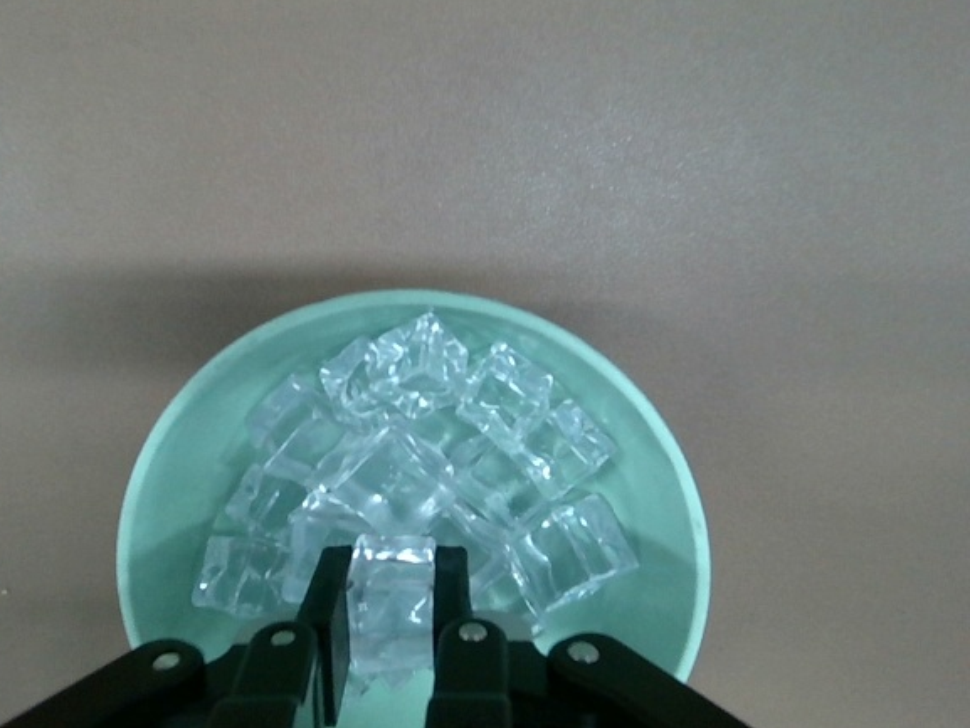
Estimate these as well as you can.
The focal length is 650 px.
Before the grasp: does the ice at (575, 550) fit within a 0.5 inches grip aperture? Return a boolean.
false
